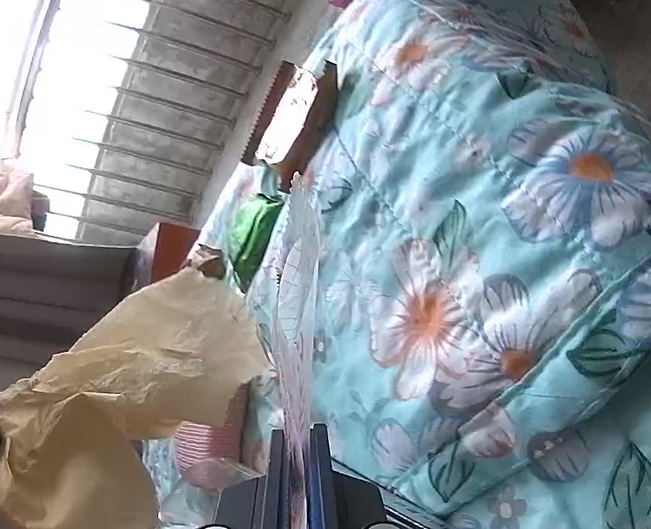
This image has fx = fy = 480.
Operator: Between the spot at 347,102 and the spot at 606,402, what's the distance (m)? Number only.
Robot: 0.24
Operator: Depth reading at the spot at 208,11 (m)? Number only.
Robot: 1.93
Operator: Estimate the distance from the camera to the spot at 110,186. [m] Number only.
Robot: 2.31
